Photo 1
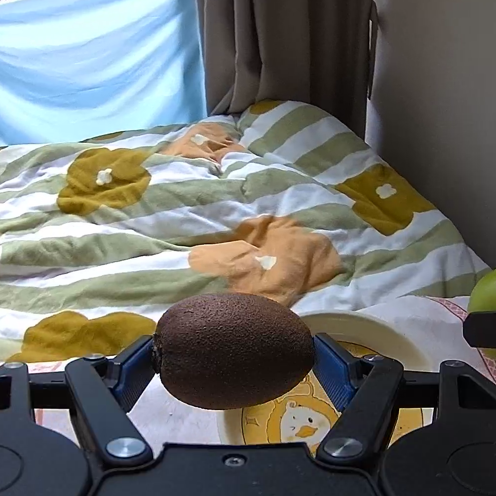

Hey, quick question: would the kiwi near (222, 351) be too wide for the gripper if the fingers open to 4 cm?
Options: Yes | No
Yes
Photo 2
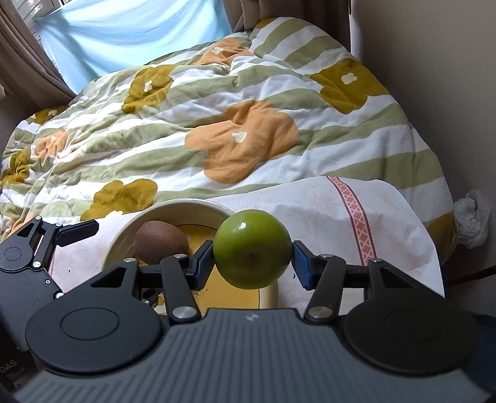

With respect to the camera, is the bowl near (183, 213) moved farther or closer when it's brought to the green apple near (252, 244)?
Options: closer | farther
closer
